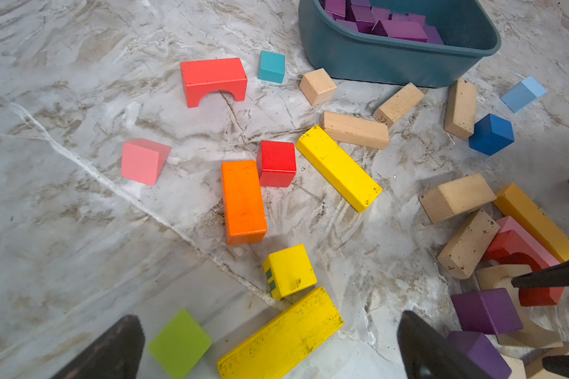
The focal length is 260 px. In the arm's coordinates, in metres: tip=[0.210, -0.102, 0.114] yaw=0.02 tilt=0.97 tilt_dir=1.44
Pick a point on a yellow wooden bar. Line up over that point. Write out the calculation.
Yellow wooden bar: pixel (281, 343)
Where the gripper would land: (240, 323)
Error right in the image ≈ 0.026 m
Error up in the image ≈ -0.011 m
Image right, in the arm's axes = (cos(yaw), sin(yaw)) = (cos(0.02), sin(0.02)) = (1.000, 0.020)
Image up, in the arm's axes = (-sin(yaw), cos(yaw)) = (-0.020, 1.000)
Move = error right × image right + error up × image up = 0.026 × (1.000, 0.020) + (-0.011) × (-0.020, 1.000) = (0.026, -0.010) m
New position = tip + move = (0.210, -0.102) + (0.026, -0.010) = (0.236, -0.112) m
Distance to move = √(0.026² + (-0.010)²) = 0.028 m
Lined up before the move (within 0.02 m)? 0.028 ≥ 0.02, so no
